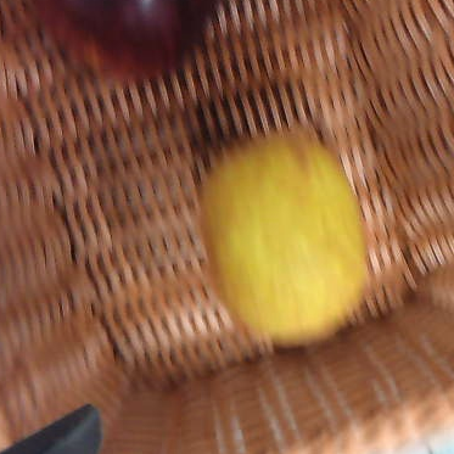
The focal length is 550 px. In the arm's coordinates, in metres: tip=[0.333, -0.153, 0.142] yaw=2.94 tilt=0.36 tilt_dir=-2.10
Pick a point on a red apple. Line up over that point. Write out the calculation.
Red apple: pixel (123, 33)
Where the gripper would land: (279, 350)
Gap right in the picture: about -0.050 m
Gap up in the picture: about 0.106 m
Picture right, in the arm's axes = (cos(yaw), sin(yaw)) = (cos(2.94), sin(2.94)) = (-0.980, 0.200)
Picture up, in the arm's axes = (-sin(yaw), cos(yaw)) = (-0.200, -0.980)
Move = gap right * picture right + gap up * picture up = -0.050 * (-0.980, 0.200) + 0.106 * (-0.200, -0.980) = (0.028, -0.114) m
Goal = tip + move = (0.333, -0.153) + (0.028, -0.114) = (0.361, -0.267) m
Distance to move = sqrt(0.028^2 + (-0.114)^2) = 0.117 m
Lined up before the move (within 0.02 m)? 0.117 >= 0.02, so no
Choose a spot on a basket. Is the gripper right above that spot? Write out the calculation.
Basket: pixel (63, 296)
Where the gripper would land: (279, 350)
Gap right in the picture: about -0.081 m
Gap up in the picture: about 0.024 m
Picture right, in the arm's axes = (cos(yaw), sin(yaw)) = (cos(2.94), sin(2.94)) = (-0.980, 0.200)
Picture up, in the arm's axes = (-sin(yaw), cos(yaw)) = (-0.200, -0.980)
Move = gap right * picture right + gap up * picture up = -0.081 * (-0.980, 0.200) + 0.024 * (-0.200, -0.980) = (0.075, -0.040) m
Goal = tip + move = (0.333, -0.153) + (0.075, -0.040) = (0.408, -0.193) m
Distance to move = sqrt(0.075^2 + (-0.040)^2) = 0.085 m
Lined up (within 0.02 m)? 0.085 >= 0.02, so no
